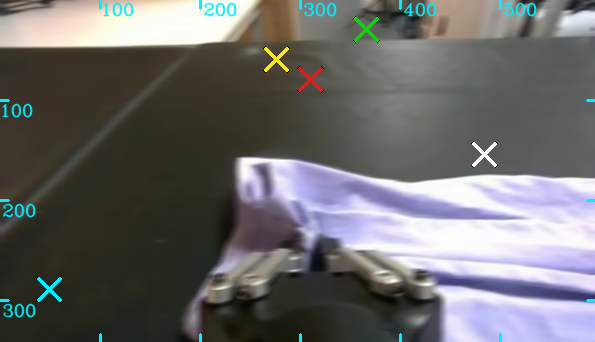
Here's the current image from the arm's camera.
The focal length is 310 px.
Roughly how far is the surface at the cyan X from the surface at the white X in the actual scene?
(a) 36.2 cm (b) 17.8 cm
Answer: a
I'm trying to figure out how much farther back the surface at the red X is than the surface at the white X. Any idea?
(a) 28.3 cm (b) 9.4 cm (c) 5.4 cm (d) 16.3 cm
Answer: b
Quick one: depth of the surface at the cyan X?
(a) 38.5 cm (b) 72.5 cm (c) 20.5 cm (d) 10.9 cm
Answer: c
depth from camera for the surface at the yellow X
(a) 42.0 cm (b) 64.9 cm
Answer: a
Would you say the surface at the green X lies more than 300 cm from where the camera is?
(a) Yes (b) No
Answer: b
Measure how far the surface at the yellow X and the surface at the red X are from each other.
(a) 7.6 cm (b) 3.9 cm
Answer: a
